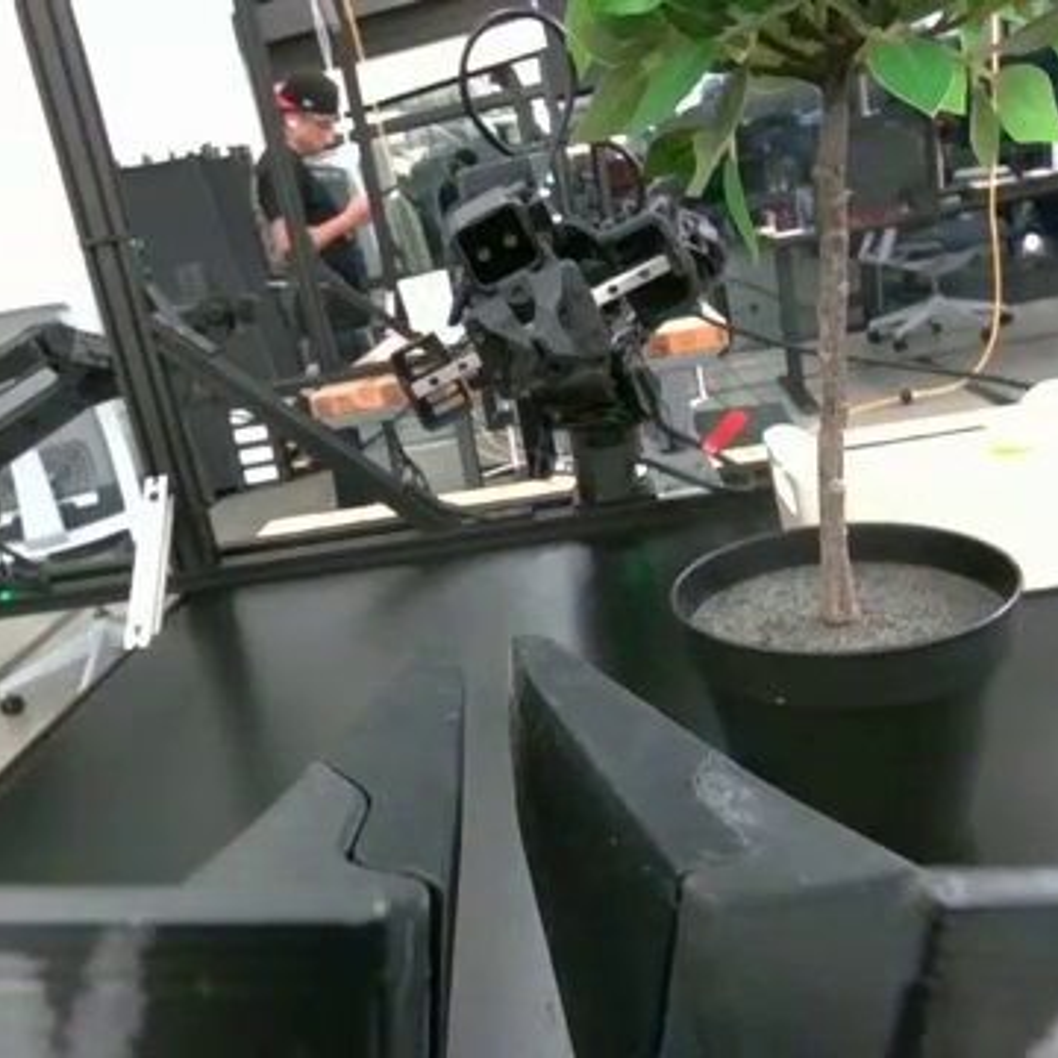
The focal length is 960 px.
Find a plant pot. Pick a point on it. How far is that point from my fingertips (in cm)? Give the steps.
Where the fingertips would meet: at (500, 689), depth ≈ 10.9 cm
Plant pot: at (856, 721), depth ≈ 32.4 cm
Forward = object depth − fingertip depth = 32.4 − 10.9 = 21.5 cm
Right of the fingertips ≈ 14.2 cm
Down from the fingertips ≈ 4.8 cm
Total distance = √(forward² + right² + down²) = √(21.5² + 14.2² + 4.8²) = 26.2 cm
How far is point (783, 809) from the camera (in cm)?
6.6
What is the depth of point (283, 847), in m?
0.06
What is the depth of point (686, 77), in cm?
27.4
